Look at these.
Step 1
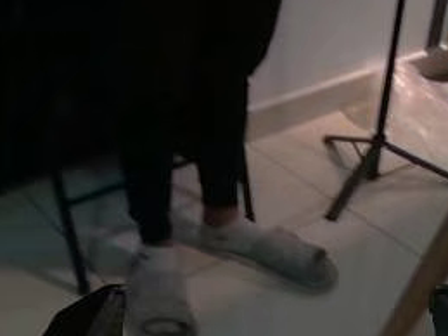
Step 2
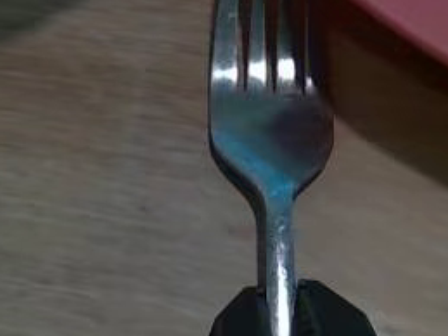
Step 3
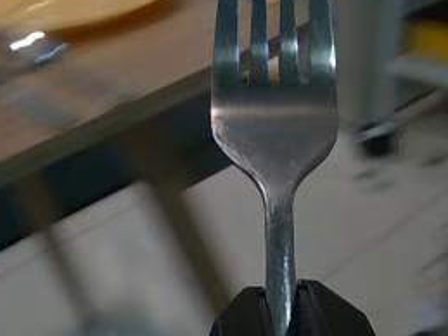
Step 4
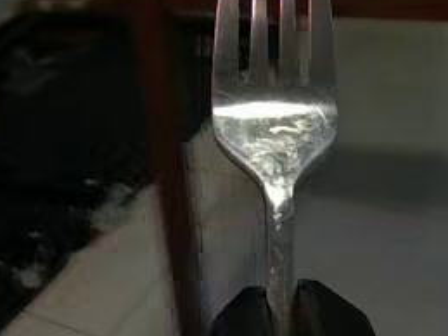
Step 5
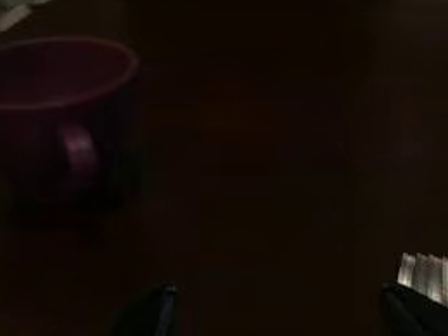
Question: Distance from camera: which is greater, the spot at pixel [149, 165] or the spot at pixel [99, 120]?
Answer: spot at pixel [149, 165]

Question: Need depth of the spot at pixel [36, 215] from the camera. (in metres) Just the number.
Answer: 0.34

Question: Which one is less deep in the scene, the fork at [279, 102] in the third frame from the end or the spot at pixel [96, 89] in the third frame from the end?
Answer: fork at [279, 102] in the third frame from the end

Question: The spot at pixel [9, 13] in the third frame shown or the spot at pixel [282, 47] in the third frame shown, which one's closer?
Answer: spot at pixel [282, 47] in the third frame shown

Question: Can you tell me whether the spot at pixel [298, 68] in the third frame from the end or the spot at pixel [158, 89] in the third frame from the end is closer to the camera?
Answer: spot at pixel [298, 68] in the third frame from the end

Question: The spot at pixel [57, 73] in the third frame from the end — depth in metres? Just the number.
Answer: 0.59

